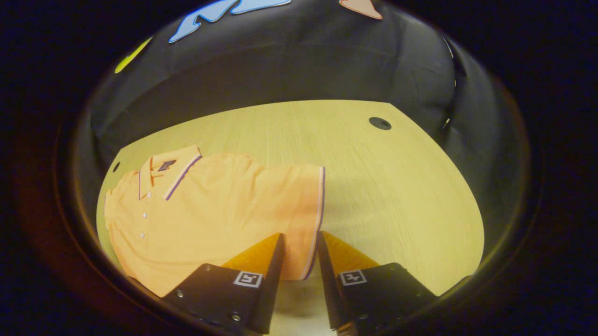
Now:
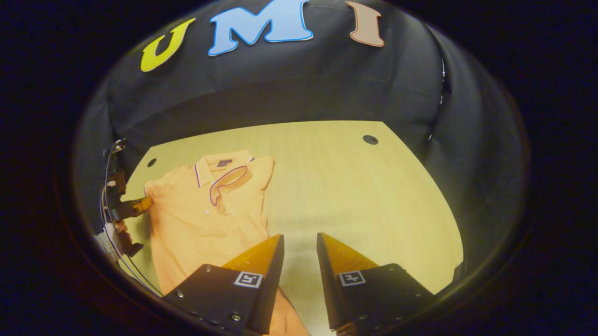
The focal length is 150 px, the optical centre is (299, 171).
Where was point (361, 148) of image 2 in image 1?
[369, 133]
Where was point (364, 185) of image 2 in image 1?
[383, 202]
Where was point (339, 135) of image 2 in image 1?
[333, 117]
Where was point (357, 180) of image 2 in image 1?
[370, 193]
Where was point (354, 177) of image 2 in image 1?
[363, 186]
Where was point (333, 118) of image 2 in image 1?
[324, 97]
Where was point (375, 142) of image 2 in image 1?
[387, 126]
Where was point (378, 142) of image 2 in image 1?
[391, 126]
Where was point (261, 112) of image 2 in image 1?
[224, 94]
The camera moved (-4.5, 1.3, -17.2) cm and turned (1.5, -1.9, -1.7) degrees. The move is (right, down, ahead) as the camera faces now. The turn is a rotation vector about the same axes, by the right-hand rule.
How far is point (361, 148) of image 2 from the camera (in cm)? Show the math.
In image 1: (369, 133)
Lens distortion: too large to triangulate
Depth ≈ 43.6 cm
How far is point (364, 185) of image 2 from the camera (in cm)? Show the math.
In image 1: (383, 202)
Lens distortion: too large to triangulate
Depth ≈ 32.8 cm
